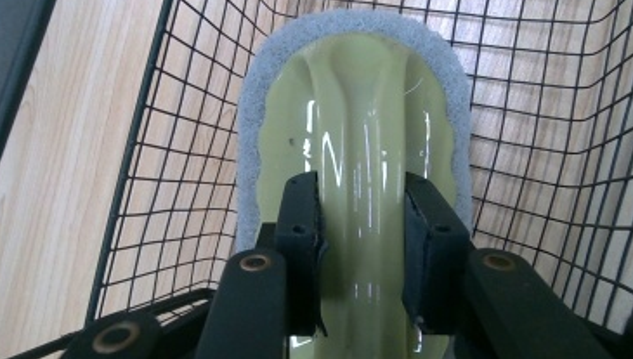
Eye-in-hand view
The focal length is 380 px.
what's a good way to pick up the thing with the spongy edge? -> grip it by the raised handle
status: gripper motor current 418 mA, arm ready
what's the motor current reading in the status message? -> the gripper motor current is 418 mA.
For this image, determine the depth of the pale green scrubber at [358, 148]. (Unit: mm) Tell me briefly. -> 89mm or so.
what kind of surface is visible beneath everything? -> light wood-grain surface
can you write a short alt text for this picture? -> a black gripper closes around the handle of a green scrubber with a grey pad in a black wire basket.
